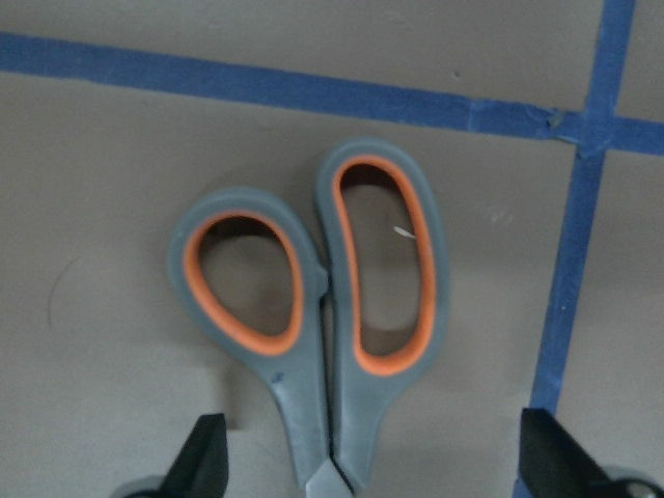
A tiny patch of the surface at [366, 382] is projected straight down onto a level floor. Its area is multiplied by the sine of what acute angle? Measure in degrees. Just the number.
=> 83
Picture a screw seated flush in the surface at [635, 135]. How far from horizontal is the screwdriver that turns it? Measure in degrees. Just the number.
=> 90
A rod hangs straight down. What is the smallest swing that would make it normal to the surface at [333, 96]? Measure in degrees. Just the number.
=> 0
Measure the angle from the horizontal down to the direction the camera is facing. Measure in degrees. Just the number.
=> 79
